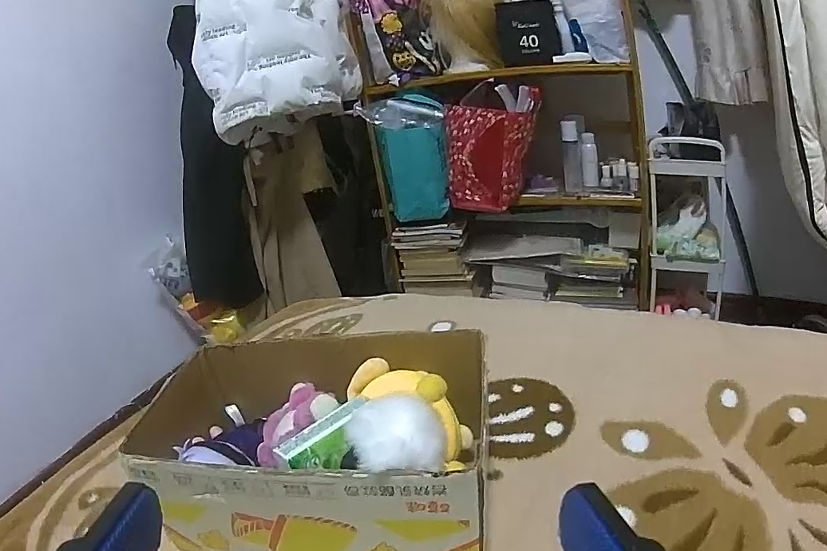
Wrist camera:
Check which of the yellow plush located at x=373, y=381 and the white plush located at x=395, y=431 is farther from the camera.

the yellow plush

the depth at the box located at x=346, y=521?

about 28.7 centimeters

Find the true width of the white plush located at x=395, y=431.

about 5.5 centimeters

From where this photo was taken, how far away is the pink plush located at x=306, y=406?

about 35.6 centimeters

